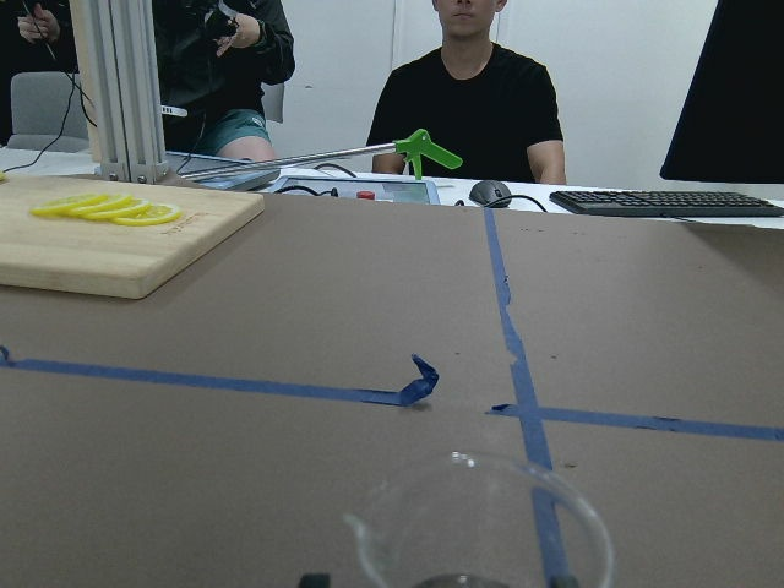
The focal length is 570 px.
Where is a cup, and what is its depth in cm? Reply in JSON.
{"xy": [472, 520], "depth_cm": 21.0}
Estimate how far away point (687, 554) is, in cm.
19.8
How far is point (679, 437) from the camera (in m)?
0.261
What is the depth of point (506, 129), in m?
1.466
